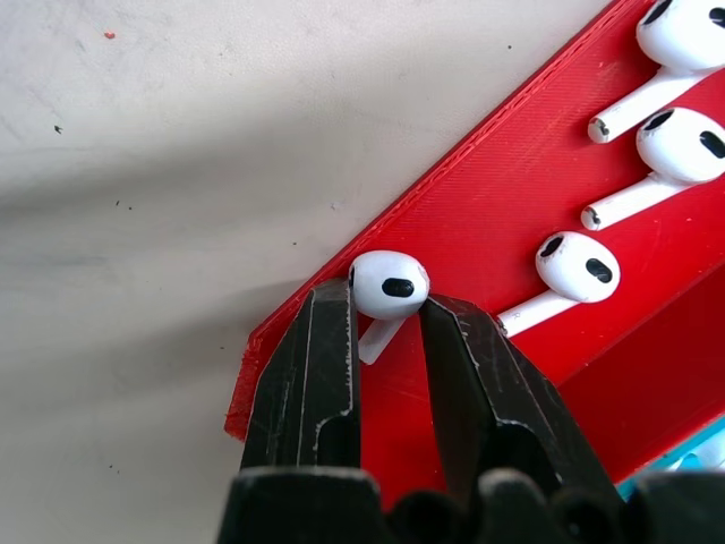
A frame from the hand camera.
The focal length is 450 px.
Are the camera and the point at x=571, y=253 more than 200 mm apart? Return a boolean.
False
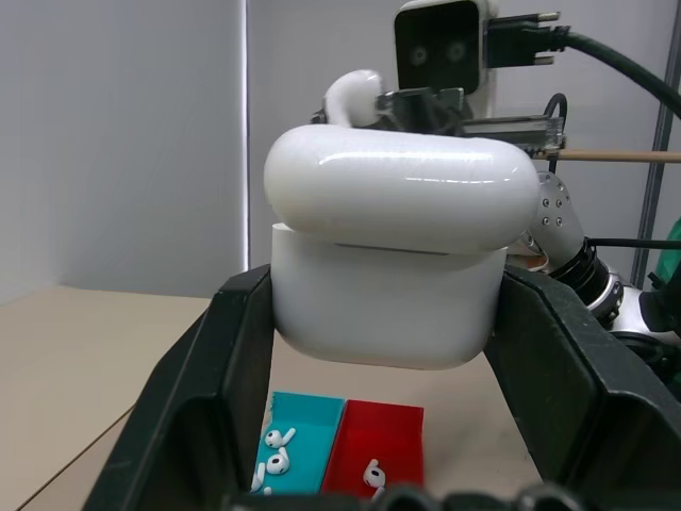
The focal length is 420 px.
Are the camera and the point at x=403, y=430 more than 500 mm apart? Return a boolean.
False
